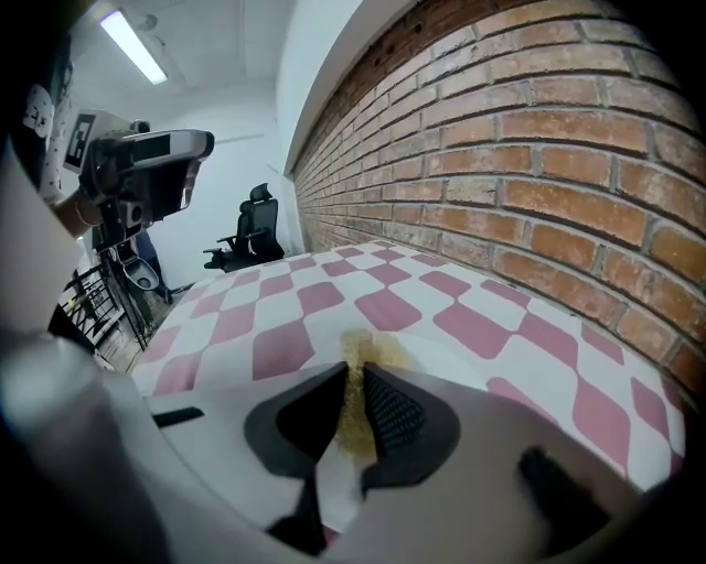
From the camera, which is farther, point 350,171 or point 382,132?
point 350,171

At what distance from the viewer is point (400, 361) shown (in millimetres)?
133

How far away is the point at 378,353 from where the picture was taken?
12.8 cm

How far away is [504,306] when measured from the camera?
7.53 inches

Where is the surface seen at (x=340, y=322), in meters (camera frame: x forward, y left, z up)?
(0.201, 0.020, -0.048)

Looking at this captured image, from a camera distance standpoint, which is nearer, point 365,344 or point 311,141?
point 365,344

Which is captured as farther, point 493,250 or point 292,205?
point 292,205

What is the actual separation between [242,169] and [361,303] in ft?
9.540

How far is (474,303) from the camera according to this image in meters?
0.208

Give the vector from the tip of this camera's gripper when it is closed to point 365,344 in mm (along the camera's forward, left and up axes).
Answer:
(14, -14, 8)

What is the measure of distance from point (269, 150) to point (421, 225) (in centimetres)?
279.9

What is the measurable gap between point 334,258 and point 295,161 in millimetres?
1866

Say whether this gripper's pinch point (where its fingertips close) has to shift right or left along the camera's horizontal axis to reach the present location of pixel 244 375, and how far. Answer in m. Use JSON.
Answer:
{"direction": "left", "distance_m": 0.103}

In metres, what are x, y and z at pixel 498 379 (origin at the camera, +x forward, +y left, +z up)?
(0.107, -0.124, -0.084)

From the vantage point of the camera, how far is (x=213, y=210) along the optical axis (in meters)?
1.909

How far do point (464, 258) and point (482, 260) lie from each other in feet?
0.133

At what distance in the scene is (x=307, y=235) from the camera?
206.7 centimetres

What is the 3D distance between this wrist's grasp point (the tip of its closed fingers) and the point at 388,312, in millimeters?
117

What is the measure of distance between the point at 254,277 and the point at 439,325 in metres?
0.386

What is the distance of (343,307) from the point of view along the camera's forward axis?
8.99 inches

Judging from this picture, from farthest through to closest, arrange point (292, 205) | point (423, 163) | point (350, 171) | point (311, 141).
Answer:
point (292, 205) > point (311, 141) > point (350, 171) > point (423, 163)

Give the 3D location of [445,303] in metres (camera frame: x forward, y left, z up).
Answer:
(0.216, -0.124, -0.028)

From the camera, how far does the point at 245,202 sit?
1.597 m

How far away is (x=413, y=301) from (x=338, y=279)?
0.480ft

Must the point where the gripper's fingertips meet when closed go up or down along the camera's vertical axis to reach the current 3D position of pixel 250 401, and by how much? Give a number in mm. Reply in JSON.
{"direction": "down", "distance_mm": 47}

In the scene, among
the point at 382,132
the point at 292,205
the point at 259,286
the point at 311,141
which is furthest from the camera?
the point at 292,205

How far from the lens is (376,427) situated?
9.0cm
